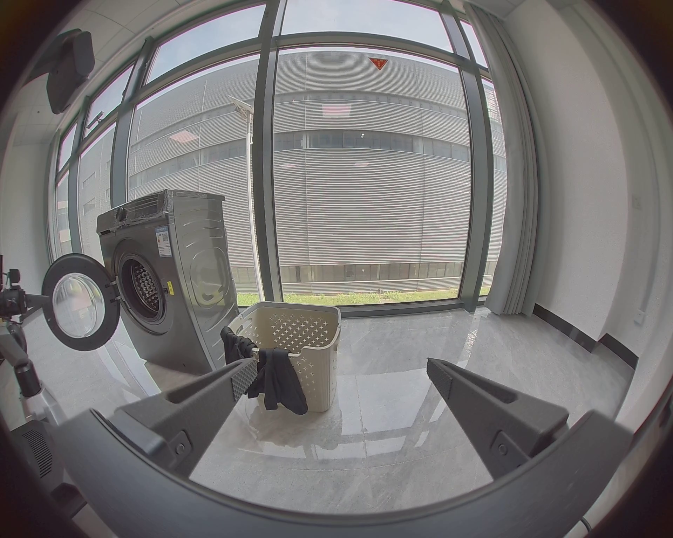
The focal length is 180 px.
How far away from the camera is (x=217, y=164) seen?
3.283 feet

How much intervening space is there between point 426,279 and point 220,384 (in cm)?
145.6

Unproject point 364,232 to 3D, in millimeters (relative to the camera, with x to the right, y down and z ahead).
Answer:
(178, -234, 1182)

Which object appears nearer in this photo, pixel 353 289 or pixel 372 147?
pixel 372 147

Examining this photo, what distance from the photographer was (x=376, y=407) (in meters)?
0.60

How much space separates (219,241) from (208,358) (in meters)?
0.56

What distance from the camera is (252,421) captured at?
0.53 m

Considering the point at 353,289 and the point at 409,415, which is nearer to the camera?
the point at 409,415

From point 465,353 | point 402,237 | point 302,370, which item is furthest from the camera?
point 402,237

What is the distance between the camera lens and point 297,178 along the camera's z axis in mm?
1052

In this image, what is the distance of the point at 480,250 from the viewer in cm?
110.4

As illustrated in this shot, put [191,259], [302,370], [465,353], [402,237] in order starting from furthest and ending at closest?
1. [402,237]
2. [465,353]
3. [191,259]
4. [302,370]

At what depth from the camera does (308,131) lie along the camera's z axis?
3.147 ft

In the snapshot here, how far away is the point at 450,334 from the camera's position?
101.1 cm

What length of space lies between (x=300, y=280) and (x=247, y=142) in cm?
100.8

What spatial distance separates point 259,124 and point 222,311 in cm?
105.7

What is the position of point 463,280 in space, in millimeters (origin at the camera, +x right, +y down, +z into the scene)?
(1029, 96, 1305)

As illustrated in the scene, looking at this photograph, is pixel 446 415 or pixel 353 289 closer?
pixel 446 415

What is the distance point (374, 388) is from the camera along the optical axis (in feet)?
2.28

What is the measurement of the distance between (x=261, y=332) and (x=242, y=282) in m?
0.62

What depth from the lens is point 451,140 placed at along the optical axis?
1.01m

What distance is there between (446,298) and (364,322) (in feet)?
2.47

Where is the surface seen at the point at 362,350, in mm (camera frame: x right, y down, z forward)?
(139, 452, 949)
